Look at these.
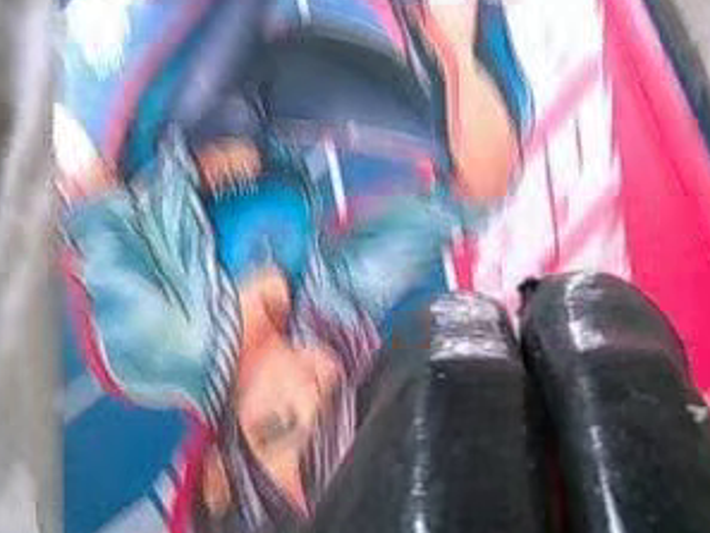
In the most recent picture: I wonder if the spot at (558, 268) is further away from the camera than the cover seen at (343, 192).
No
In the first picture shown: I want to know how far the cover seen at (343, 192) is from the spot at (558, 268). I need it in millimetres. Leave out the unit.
53
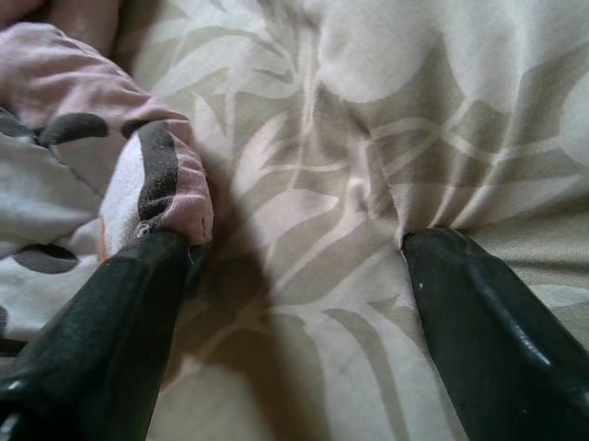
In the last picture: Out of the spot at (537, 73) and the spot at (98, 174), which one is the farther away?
spot at (98, 174)
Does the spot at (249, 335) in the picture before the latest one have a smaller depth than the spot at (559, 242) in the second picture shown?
No
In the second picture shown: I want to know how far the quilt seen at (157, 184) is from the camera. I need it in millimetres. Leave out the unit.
97
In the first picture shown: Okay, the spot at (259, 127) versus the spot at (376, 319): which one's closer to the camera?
spot at (376, 319)
